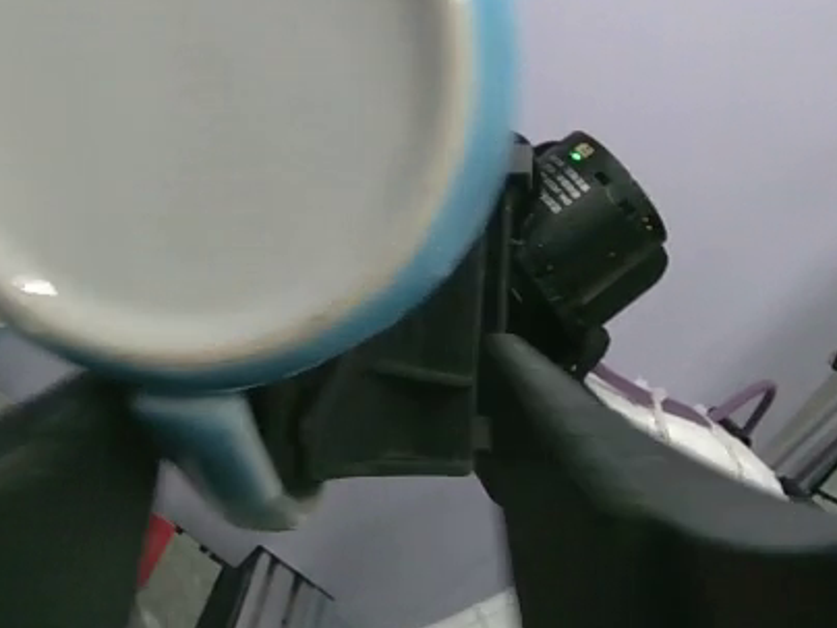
Input: Report the depth value at the light blue mug at pixel (195,50). Use centimeters. Leave out the unit.
Output: 8.8
Input: does the gripper need to shift right to line up with the light blue mug at pixel (195,50)
True or false?
Output: False.
